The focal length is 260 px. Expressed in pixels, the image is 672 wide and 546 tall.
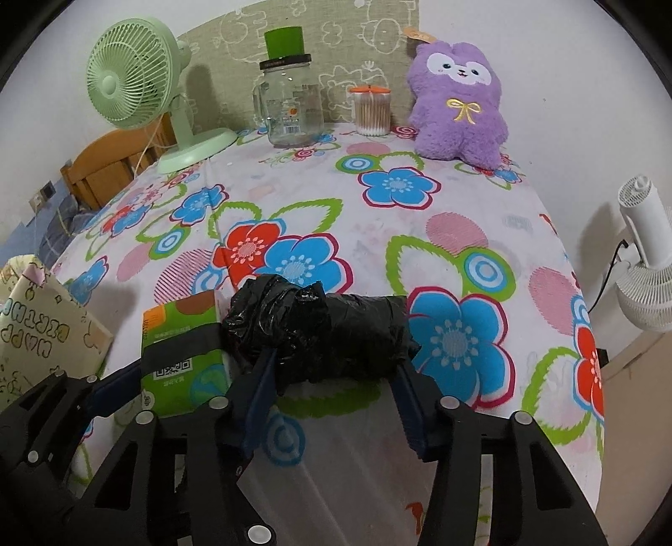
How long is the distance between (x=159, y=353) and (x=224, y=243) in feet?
0.390

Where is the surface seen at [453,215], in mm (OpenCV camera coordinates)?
(105, -63, 204)

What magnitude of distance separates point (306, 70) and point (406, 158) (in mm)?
186

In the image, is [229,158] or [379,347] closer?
[379,347]

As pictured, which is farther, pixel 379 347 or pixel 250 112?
pixel 250 112

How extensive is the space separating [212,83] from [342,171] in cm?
42.4

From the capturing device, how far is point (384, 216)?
20.8cm

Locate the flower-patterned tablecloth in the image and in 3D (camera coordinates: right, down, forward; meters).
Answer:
(462,201), at (0.124, -0.083, 0.219)

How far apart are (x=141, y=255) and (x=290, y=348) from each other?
216 millimetres

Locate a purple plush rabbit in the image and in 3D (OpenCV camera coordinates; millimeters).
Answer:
(457, 100), at (151, -229, 228)

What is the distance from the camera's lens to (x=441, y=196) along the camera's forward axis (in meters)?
0.225

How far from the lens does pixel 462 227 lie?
0.638 feet

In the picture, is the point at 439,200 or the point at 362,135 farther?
the point at 362,135

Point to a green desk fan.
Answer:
[139, 92]

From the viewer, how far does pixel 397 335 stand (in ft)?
0.359

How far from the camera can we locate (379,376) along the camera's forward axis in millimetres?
112

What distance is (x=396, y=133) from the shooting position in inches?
13.93

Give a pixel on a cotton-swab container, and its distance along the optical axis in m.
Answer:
(372, 111), 0.316 m

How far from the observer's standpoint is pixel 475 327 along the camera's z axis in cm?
13.7

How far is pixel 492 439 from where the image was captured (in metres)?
0.060

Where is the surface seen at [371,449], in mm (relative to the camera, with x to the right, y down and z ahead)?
(17, 75, 103)

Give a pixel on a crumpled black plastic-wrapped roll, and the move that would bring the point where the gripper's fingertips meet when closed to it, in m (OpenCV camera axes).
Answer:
(323, 331), offset (-0.005, -0.018, -0.022)

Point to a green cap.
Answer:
[285,43]
